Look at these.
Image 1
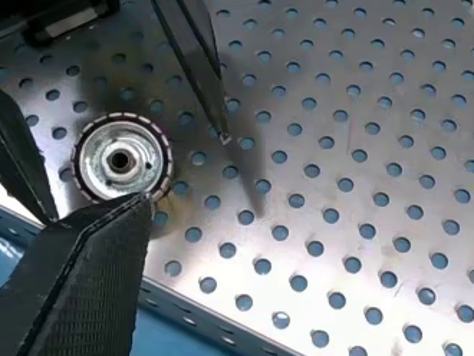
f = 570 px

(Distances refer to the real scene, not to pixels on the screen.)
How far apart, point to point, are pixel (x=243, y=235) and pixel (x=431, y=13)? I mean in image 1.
5.9in.
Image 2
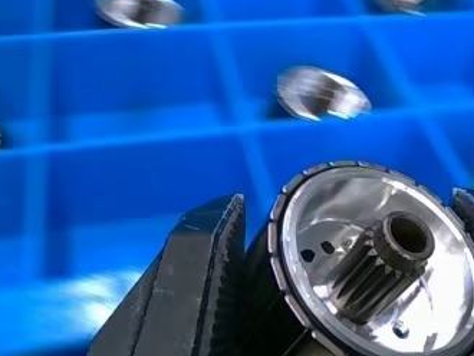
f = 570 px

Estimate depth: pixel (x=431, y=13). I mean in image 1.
10.8in.
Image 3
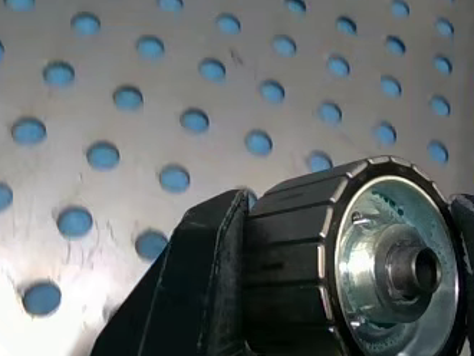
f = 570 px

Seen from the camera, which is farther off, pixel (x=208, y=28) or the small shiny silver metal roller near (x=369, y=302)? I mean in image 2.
Pixel (x=208, y=28).
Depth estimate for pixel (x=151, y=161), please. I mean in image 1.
8.7in.
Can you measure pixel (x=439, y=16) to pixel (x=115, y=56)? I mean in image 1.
6.3in.
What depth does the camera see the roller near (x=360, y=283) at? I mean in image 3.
3.3in.
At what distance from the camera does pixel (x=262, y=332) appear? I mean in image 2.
3.2in.
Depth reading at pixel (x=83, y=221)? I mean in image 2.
6.6in.
